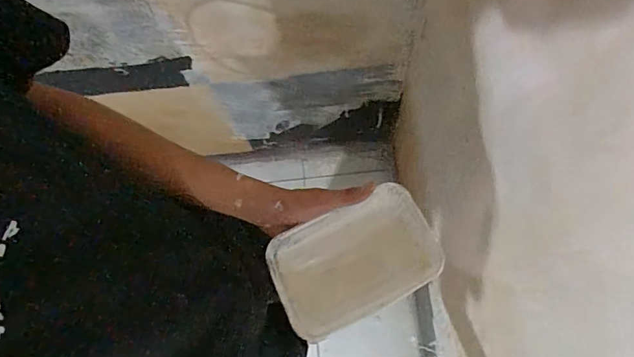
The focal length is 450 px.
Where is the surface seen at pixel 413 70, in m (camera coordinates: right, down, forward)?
(0.218, -0.243, 0.997)

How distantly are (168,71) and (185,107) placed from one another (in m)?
0.218

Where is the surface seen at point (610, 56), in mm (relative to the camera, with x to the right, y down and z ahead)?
(186, -77, 276)

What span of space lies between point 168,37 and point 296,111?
1.354 feet

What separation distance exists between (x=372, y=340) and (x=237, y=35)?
0.910 m

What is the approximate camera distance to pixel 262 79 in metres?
1.008

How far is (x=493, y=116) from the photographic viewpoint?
479 mm

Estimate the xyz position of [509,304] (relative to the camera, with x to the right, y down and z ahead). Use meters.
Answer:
(0.221, 0.144, 0.510)

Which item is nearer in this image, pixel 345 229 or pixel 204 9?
pixel 345 229

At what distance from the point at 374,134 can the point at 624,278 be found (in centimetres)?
106.1

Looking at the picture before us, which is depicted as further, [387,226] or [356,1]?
[356,1]

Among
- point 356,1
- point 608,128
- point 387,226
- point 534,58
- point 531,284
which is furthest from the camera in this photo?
point 356,1

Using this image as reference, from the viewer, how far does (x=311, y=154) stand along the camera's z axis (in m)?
1.378

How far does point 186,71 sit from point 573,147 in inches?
31.00

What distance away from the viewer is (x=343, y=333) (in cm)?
131.1

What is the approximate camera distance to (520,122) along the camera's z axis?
42.9 cm

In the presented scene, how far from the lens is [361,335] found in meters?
1.298

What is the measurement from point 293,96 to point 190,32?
0.330 meters

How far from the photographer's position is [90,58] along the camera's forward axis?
2.851 ft

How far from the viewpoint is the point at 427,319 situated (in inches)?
49.44

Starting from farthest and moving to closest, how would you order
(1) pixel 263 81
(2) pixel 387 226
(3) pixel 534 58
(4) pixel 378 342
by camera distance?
(4) pixel 378 342 > (1) pixel 263 81 > (2) pixel 387 226 > (3) pixel 534 58

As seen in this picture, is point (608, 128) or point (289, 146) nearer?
point (608, 128)

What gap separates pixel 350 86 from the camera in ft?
3.471
